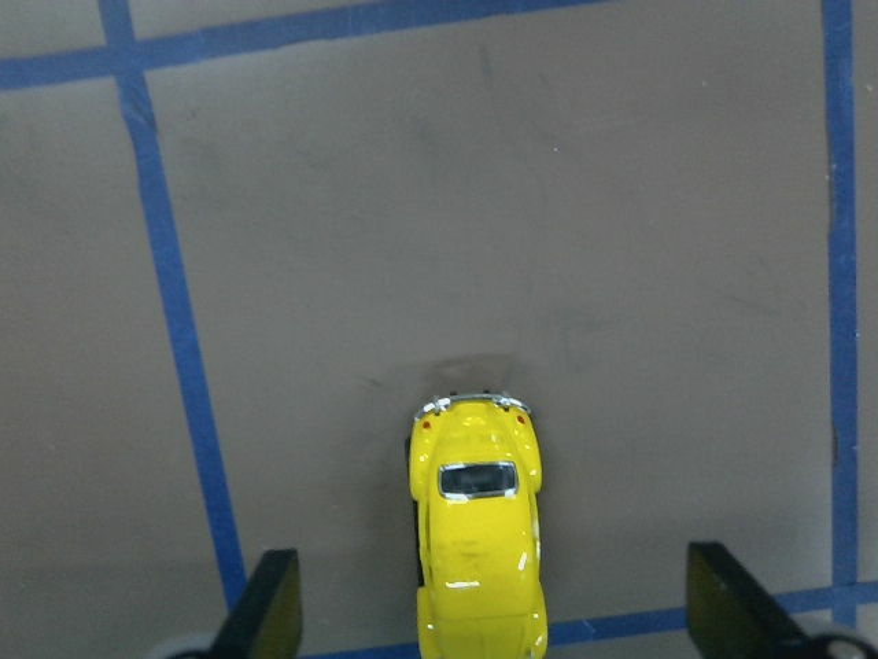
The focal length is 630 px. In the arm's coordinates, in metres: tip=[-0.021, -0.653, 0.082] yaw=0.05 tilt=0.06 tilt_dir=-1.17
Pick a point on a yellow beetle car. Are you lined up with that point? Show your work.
Yellow beetle car: at (473, 452)
Going straight down, the gripper lands at: (477, 495)
Gap right in the picture ≈ 0.000 m
Gap up in the picture ≈ 0.011 m
Picture right, in the arm's axes = (cos(yaw), sin(yaw)) = (cos(0.05), sin(0.05)) = (0.999, 0.050)
Picture up, in the arm's axes = (-sin(yaw), cos(yaw)) = (-0.050, 0.999)
Move = gap right * picture right + gap up * picture up = 0.000 * (0.999, 0.050) + 0.011 * (-0.050, 0.999) = (-0.001, 0.011) m
Goal = tip + move = (-0.021, -0.653) + (-0.001, 0.011) = (-0.022, -0.642) m
Length of the move = sqrt((-0.001)^2 + 0.011^2) = 0.011 m
Lined up (within 0.02 m)? 0.011 < 0.02, so yes
